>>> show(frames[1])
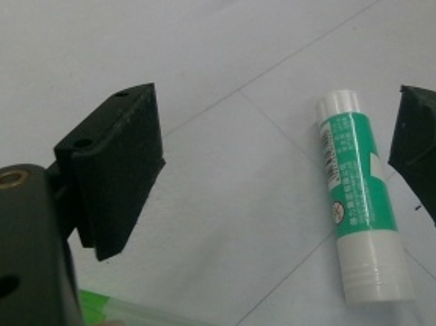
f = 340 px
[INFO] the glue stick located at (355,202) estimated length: 9.4 centimetres.
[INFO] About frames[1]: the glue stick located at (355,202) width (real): 2.3 centimetres.
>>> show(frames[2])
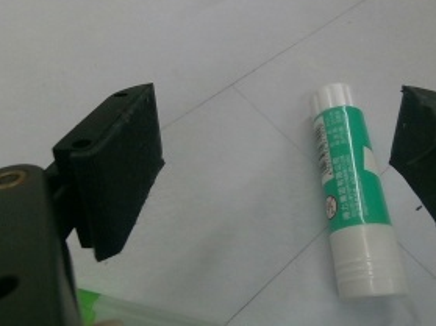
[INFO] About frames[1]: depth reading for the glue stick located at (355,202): 13.9 centimetres.
